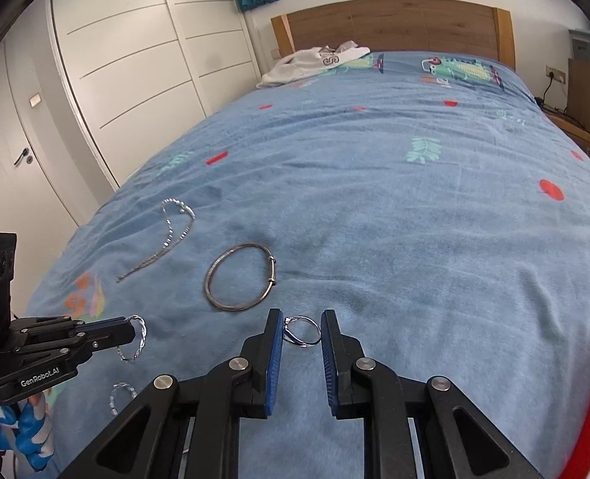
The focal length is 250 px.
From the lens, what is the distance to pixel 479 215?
7.36 inches

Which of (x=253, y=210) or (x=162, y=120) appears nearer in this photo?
(x=253, y=210)

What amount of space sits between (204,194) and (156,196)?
0.399 feet

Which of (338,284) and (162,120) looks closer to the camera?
(338,284)

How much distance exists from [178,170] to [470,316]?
516 mm

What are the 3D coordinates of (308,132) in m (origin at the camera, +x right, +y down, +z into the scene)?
(0.023, -0.191, 0.411)

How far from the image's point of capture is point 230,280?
0.21m

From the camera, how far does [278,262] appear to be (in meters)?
0.21

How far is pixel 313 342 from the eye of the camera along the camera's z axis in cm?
14.7

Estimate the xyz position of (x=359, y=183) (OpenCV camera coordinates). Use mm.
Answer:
(70, -62, 259)

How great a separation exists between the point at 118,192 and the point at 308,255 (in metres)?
0.69

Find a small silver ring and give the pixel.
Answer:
(303,331)

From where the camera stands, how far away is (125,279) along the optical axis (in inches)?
10.00

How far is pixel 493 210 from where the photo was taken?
187 millimetres

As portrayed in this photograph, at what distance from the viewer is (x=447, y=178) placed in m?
0.24

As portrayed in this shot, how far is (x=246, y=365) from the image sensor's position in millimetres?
75

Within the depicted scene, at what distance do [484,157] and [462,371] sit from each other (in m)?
0.30

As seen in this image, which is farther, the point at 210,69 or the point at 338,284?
the point at 210,69
